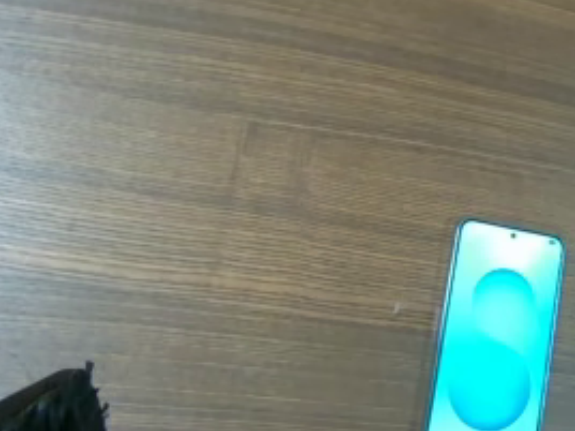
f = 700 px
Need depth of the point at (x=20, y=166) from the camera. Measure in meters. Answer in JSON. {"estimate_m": 0.400}
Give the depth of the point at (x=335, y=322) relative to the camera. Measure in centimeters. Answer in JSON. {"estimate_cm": 40.5}
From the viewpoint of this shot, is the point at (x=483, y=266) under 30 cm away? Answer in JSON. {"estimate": false}
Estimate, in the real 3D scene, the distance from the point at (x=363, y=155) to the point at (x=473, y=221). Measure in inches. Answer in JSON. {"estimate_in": 3.0}
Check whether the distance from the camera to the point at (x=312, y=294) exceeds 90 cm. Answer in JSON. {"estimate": false}
